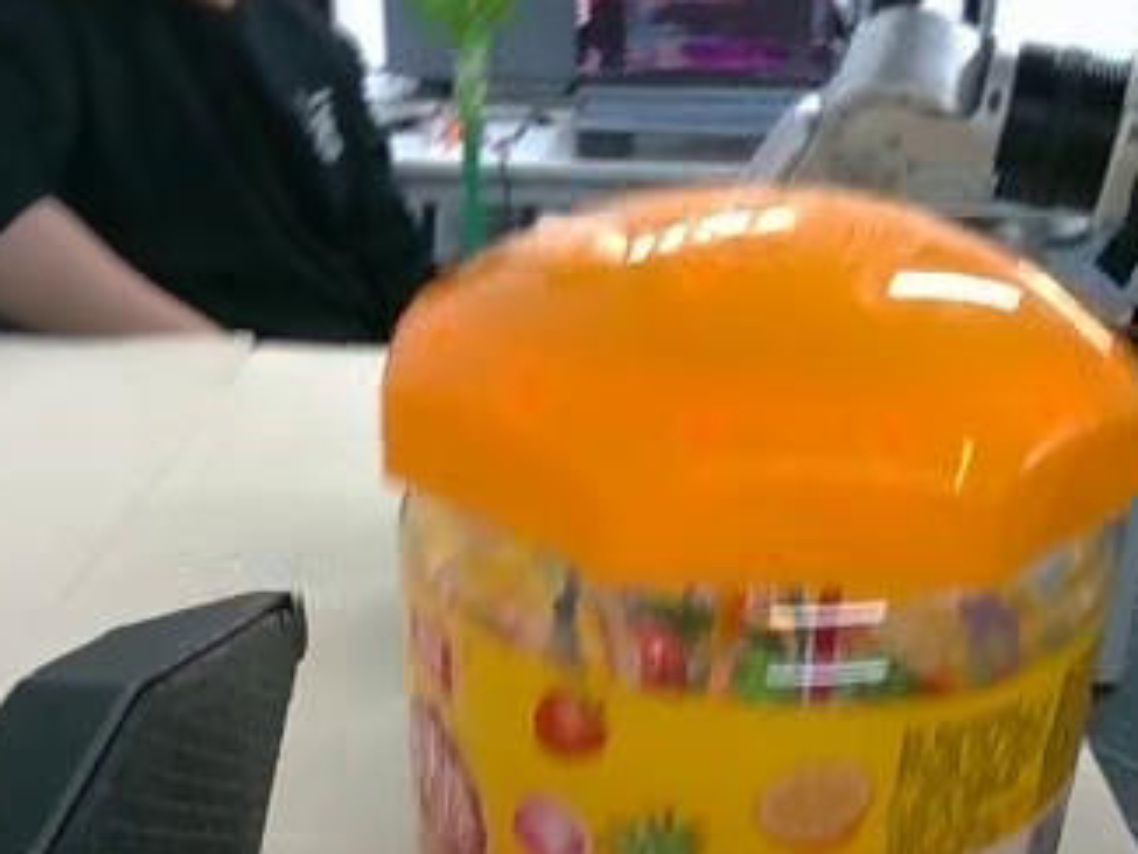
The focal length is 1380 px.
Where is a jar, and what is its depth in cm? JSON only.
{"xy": [772, 467], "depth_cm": 19.1}
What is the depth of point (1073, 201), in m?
0.47
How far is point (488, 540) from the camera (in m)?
0.22
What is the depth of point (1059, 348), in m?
0.22
